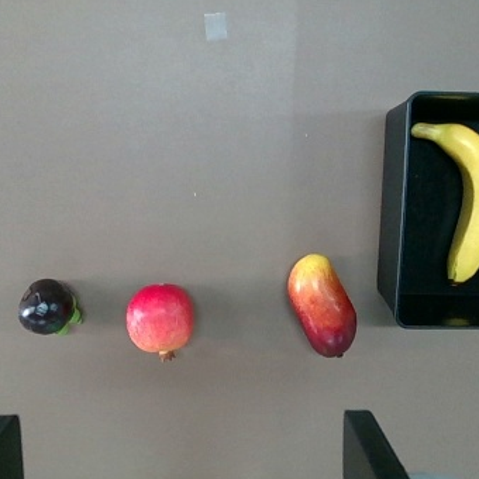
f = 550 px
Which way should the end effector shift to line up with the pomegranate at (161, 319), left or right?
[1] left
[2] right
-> 1
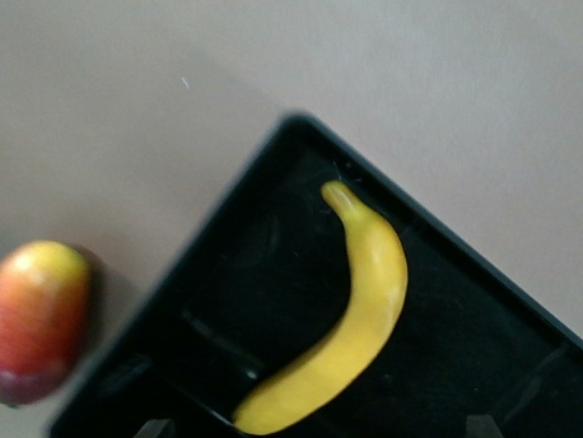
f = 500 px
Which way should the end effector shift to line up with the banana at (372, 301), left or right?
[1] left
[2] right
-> 2
